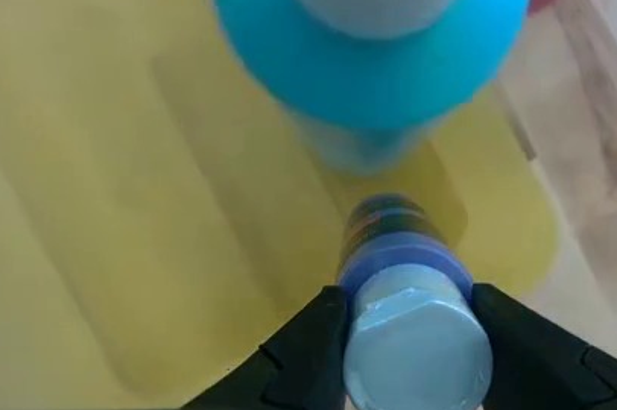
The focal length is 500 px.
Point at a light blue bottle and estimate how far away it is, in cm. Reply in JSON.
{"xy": [374, 34], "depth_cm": 6.9}
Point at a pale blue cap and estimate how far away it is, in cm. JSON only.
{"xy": [411, 356], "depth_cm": 8.4}
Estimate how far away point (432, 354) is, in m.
0.084
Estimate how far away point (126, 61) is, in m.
0.206
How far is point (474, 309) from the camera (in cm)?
10.1
